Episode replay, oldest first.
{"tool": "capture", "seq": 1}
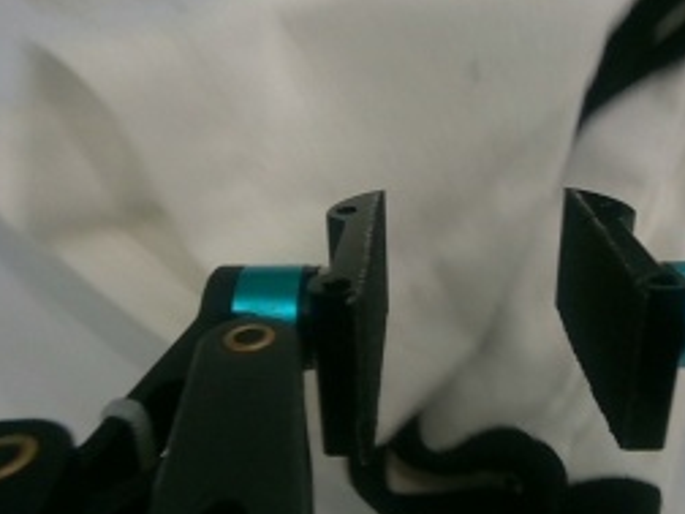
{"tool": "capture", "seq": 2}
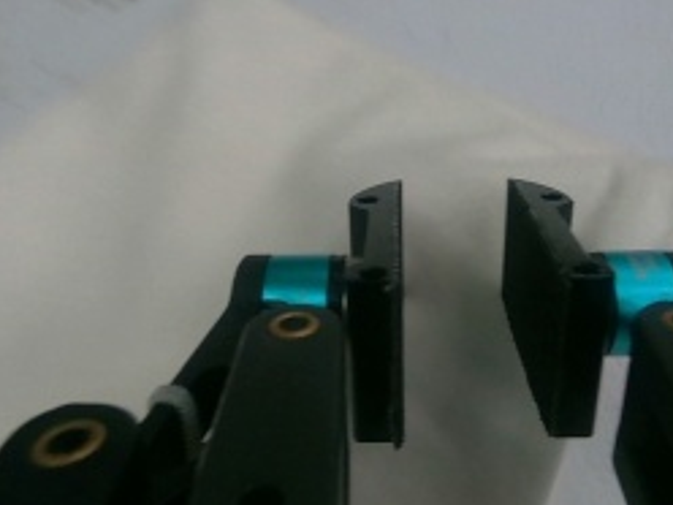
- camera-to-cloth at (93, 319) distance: 140 millimeters
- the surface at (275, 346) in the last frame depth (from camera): 71 millimeters
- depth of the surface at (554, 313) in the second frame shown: 80 millimeters
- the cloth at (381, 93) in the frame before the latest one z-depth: 177 millimeters
